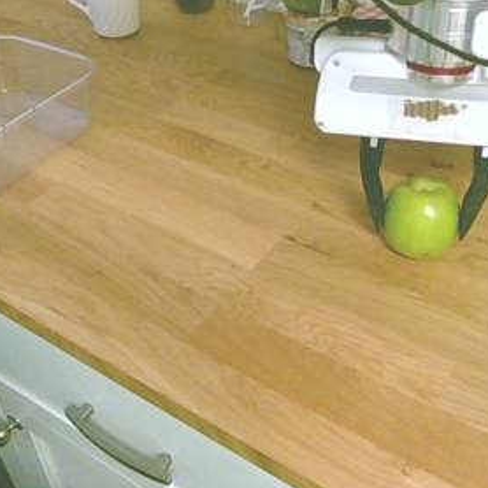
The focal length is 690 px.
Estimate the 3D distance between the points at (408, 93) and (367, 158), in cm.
7.2
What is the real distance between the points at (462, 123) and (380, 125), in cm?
6.6
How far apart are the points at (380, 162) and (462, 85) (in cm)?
9.8
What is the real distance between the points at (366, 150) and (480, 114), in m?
0.10
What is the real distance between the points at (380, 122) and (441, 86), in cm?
5.7
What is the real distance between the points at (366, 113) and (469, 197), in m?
0.12
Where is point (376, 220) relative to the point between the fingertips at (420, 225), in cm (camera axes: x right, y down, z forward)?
-4.1, -0.5, -0.4
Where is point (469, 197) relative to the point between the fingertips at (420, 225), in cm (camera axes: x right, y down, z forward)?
3.5, -2.6, -3.7
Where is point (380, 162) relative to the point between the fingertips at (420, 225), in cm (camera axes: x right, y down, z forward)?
-4.2, -5.6, -3.4
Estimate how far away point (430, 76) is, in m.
0.53
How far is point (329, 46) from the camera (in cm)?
56.5
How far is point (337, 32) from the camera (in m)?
0.56
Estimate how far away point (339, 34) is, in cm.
55.9
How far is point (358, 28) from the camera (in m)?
0.55
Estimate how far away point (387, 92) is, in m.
0.56
